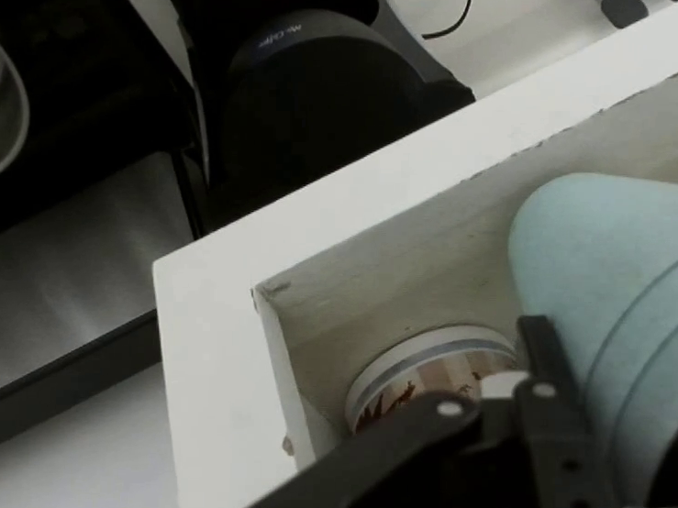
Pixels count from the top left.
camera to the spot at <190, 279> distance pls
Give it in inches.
10.7 inches, roughly.

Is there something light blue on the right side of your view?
Yes, there is a light blue object on the right side.

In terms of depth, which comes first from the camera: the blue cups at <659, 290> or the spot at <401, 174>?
That would be the blue cups.

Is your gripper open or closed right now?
It looks closed.

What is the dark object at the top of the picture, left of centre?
It is a black appliance that looks like a coffee maker.

